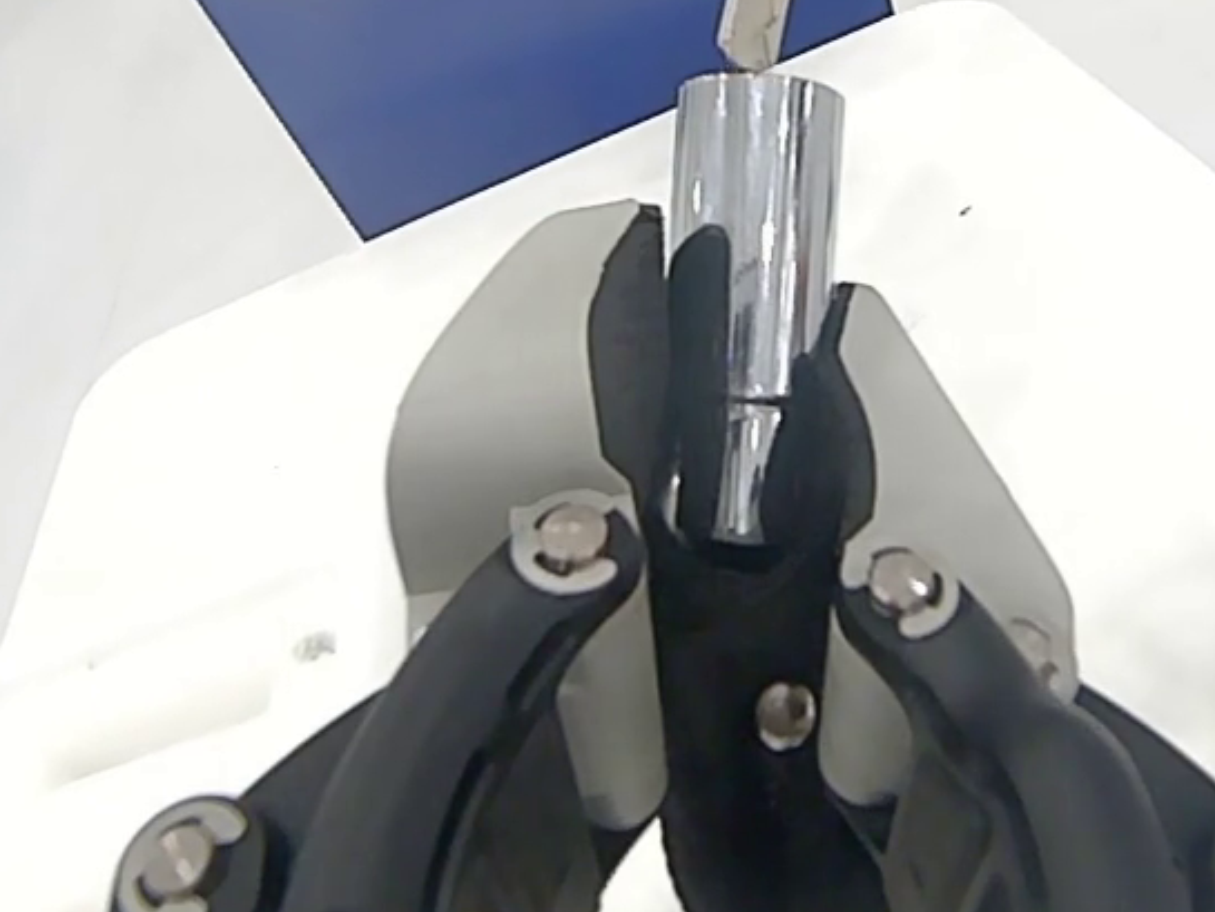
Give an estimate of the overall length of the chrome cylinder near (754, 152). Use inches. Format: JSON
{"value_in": 2.1}
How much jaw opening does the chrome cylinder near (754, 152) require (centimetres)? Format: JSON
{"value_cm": 1.8}
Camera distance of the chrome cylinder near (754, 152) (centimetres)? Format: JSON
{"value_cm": 12.4}
